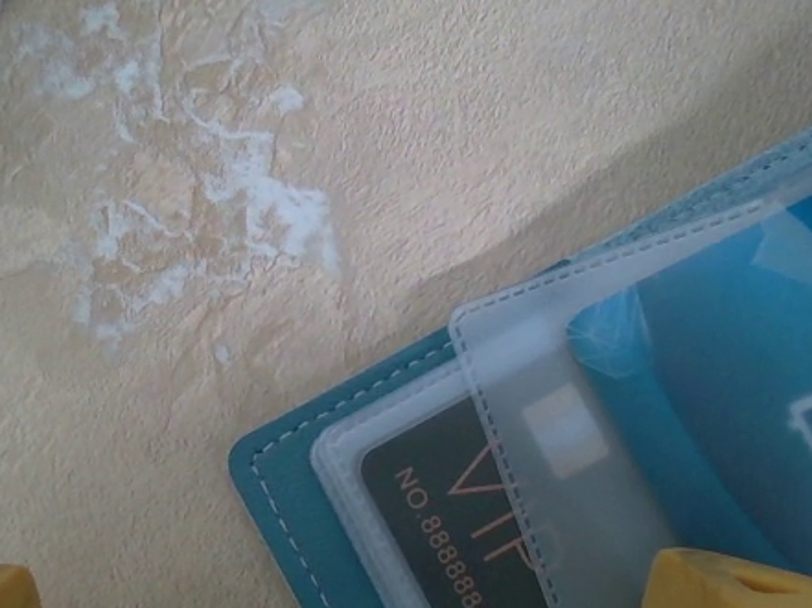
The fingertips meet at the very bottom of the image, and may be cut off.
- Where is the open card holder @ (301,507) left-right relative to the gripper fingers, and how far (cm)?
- 0.5 cm left
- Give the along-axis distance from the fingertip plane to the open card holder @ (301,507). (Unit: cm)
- 1.1 cm
